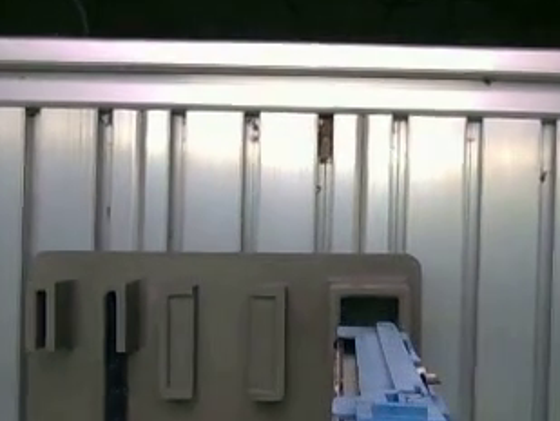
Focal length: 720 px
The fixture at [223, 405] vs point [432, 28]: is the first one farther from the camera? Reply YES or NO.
NO
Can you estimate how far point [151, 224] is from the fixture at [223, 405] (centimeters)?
Somewhere around 10.4cm.
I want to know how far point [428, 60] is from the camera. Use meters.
Looks like 0.380m.
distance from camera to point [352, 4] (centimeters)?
Its depth is about 119.9cm.
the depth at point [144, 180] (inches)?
Depth: 15.7in.
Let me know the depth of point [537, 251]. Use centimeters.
Close to 37.5cm.
